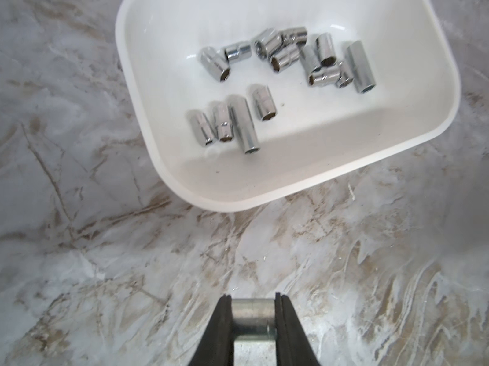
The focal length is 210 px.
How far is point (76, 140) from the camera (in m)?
0.180
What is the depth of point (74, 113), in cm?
18.2
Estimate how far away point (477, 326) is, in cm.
21.2
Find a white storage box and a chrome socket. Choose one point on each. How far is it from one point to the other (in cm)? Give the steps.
White storage box: pixel (440, 95), depth ≈ 16.5 cm
Chrome socket: pixel (251, 316), depth ≈ 8.1 cm
Offset in the image plane ≈ 19.2 cm
Depth offset = 16.5 - 8.1 = 8.4 cm
Distance = √(offset in the image plane² + depth offset²) = √(19.2² + 8.4²) = 21.0 cm
